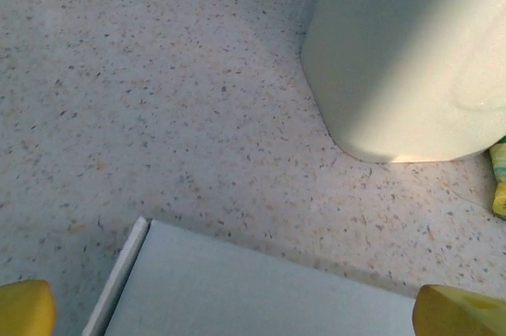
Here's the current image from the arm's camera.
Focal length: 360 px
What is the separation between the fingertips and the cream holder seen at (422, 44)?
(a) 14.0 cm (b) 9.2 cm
a
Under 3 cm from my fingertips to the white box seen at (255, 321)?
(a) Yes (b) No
b
